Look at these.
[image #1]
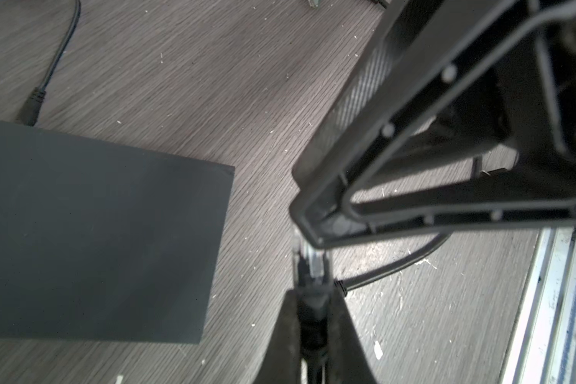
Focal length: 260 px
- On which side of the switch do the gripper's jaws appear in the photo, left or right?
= right
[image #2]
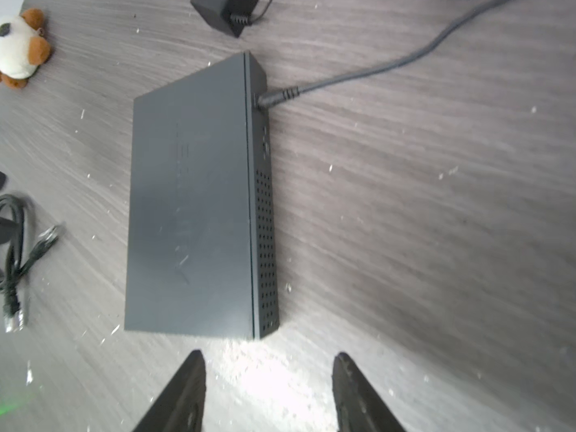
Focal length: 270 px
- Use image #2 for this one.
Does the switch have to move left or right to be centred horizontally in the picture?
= right
